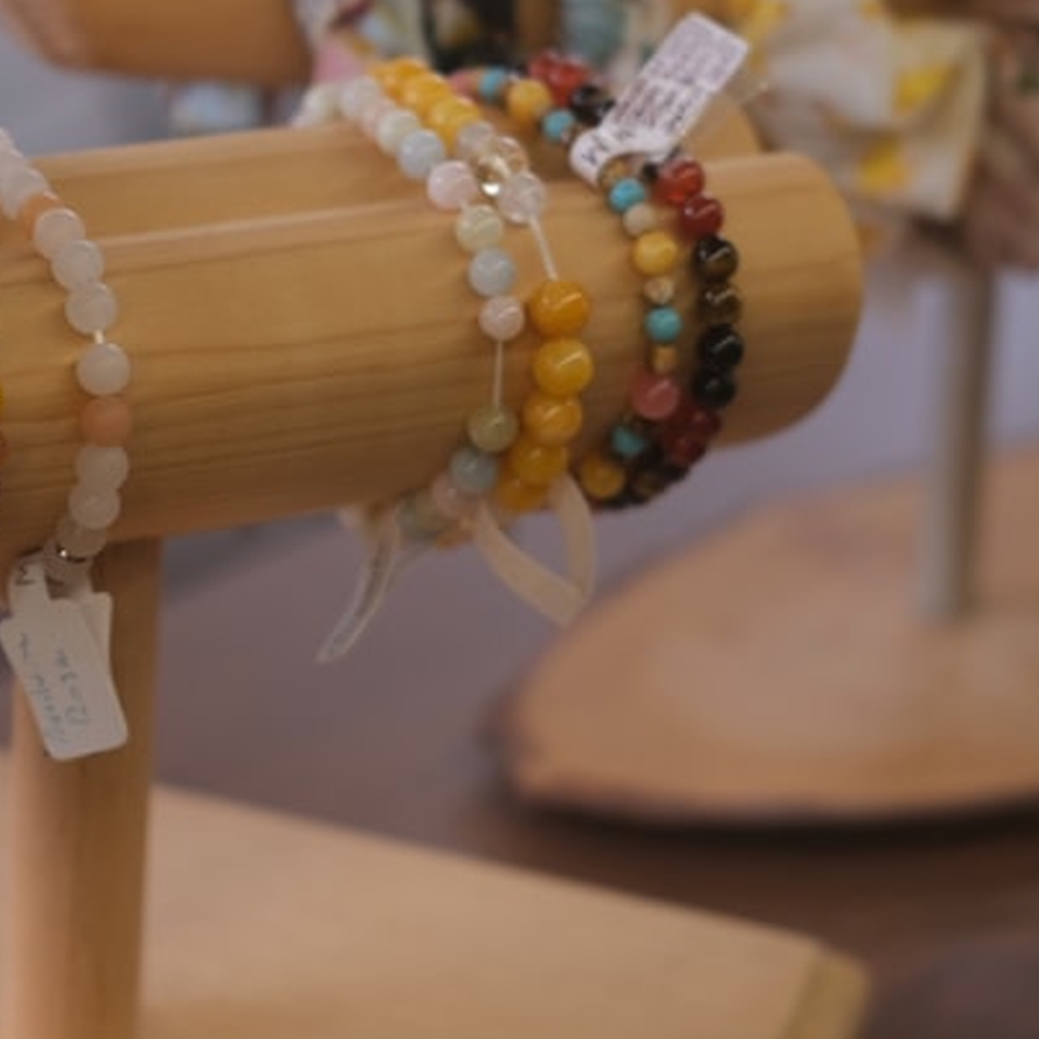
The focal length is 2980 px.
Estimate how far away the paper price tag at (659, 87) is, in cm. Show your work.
Endpoints: (724, 26), (587, 183)
Real size ≈ 4.0 cm
Size in the image = √((724 - 587)² + (183 - 26)²) = 208 px
Distance from the camera = focal length · real size / size in the image = 2980 · 4.0 / 208 = 57.3 cm
